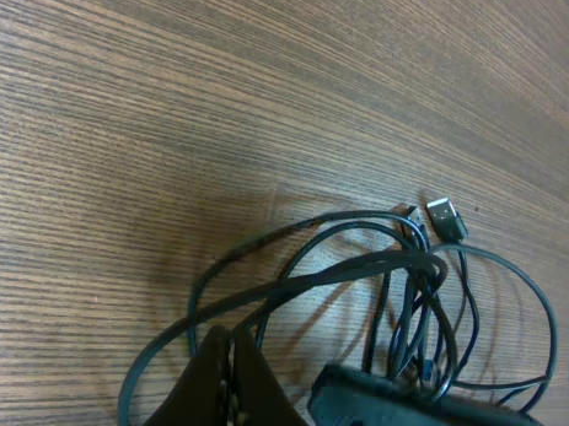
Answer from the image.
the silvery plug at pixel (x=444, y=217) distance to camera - 0.23 metres
